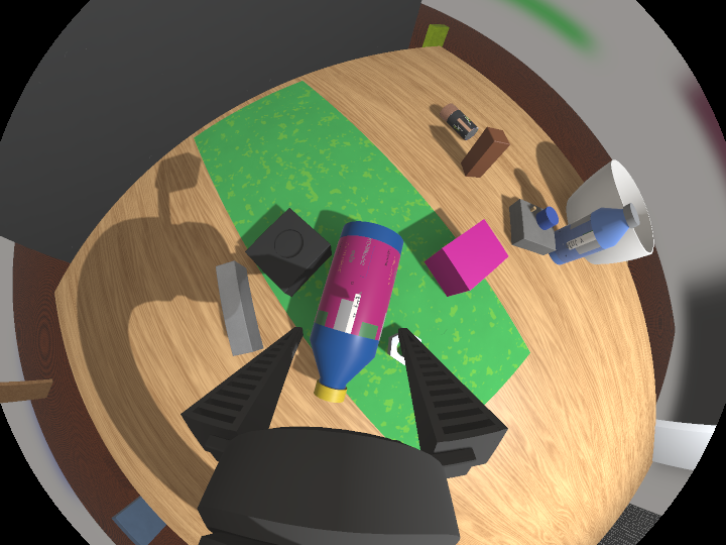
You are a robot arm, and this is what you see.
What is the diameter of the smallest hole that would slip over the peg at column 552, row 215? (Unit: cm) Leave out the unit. 2.8
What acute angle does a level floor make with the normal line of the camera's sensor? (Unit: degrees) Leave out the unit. 77
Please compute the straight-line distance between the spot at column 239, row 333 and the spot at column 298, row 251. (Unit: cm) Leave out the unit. 10.1
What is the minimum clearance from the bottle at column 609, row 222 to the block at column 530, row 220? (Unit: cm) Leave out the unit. 1.0
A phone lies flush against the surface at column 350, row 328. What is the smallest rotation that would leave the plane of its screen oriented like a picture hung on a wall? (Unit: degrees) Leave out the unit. 88
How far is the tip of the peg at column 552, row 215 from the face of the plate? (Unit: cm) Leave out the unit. 2.3
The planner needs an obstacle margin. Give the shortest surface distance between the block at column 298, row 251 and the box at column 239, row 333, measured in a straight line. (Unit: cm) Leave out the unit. 1.5
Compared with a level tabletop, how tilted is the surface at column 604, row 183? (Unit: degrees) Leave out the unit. 89
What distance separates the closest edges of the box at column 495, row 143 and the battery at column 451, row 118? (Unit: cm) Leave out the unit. 4.5
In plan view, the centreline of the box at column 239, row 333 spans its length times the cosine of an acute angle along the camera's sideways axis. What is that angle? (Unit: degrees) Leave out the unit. 74
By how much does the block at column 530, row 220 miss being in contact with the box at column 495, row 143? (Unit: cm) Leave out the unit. 6.3
